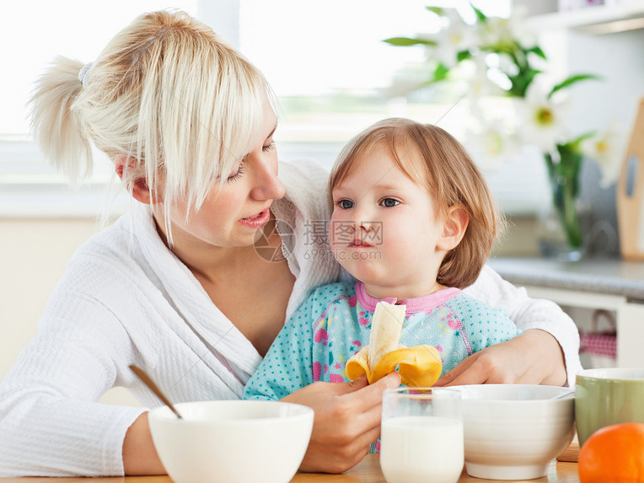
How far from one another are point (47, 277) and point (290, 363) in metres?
1.33

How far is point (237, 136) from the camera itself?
106 cm

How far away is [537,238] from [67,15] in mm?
1885

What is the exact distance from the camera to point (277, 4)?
248 cm

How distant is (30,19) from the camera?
2.23 m

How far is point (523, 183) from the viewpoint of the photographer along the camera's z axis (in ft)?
9.56

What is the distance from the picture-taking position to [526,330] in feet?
3.66

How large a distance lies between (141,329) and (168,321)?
5 cm

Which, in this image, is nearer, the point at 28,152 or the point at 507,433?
the point at 507,433

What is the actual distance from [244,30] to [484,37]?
783 millimetres

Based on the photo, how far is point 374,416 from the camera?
790mm

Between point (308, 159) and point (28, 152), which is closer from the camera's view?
point (308, 159)

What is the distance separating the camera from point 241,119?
1.06 m

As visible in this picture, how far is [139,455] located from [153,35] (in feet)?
2.04

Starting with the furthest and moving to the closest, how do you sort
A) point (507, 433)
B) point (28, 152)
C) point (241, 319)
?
point (28, 152)
point (241, 319)
point (507, 433)

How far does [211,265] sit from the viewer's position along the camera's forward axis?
1.31 metres

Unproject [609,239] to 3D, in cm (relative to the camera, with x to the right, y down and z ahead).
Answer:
(104, -1, 266)

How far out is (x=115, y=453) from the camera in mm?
818

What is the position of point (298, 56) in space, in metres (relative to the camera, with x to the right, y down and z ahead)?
(-0.08, -0.62, 2.48)

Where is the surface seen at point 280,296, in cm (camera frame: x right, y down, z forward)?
(-8, 10, 133)

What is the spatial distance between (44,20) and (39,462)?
1736 millimetres

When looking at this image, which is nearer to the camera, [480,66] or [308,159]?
[308,159]

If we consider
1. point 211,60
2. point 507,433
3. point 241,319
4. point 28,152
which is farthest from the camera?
point 28,152
